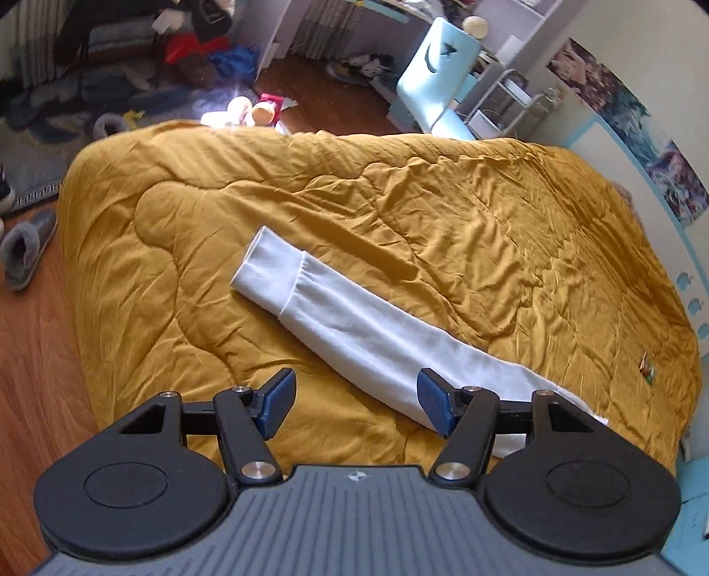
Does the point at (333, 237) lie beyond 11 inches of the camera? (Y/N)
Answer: Y.
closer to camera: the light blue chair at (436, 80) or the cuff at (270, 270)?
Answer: The cuff.
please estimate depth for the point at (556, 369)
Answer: Approximately 499 millimetres.
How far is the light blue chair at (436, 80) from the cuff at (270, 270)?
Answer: Approximately 1029 millimetres.
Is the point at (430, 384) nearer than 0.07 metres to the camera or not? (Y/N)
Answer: N.
